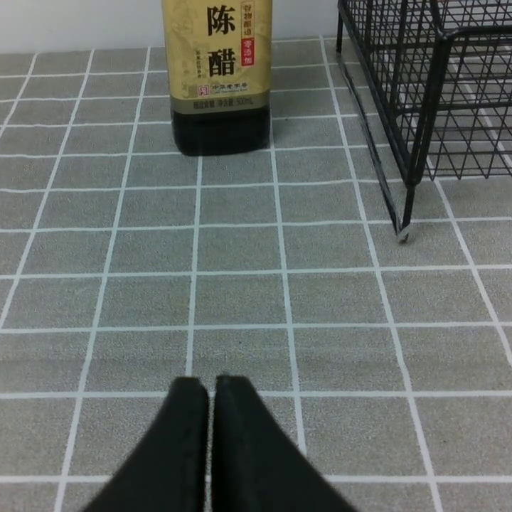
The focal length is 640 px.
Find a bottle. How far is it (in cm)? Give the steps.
Location: (217, 29)
Edge pixels: (168, 77), (269, 77)
Span in the image = 269 - 168 = 101 px
Real span ≈ 6.1 cm
Distance from the camera = focal length × real span / span in the image = 640 × 6.1 / 101 = 38.7 cm
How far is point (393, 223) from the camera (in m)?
0.362
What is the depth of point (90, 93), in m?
0.494
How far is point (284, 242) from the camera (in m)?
0.355
